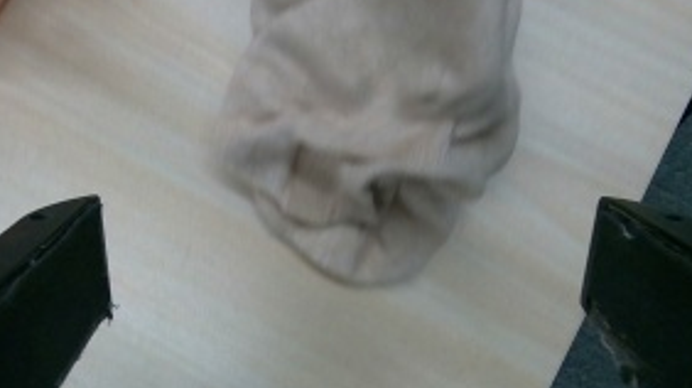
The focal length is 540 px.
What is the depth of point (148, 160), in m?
0.19
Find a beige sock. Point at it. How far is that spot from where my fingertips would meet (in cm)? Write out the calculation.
Where the fingertips would meet: pixel (340, 215), depth ≈ 11.2 cm
Beige sock: pixel (369, 124), depth ≈ 19.0 cm
Ahead = object depth - fingertip depth = 19.0 - 11.2 = 7.8 cm
Right of the fingertips ≈ 1.6 cm
Down from the fingertips ≈ -2.8 cm
Distance = sqrt(ahead^2 + right^2 + down^2) = sqrt(7.8^2 + 1.6^2 + (-2.8)^2) = 8.4 cm
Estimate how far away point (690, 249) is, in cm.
7.1
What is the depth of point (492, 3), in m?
0.17
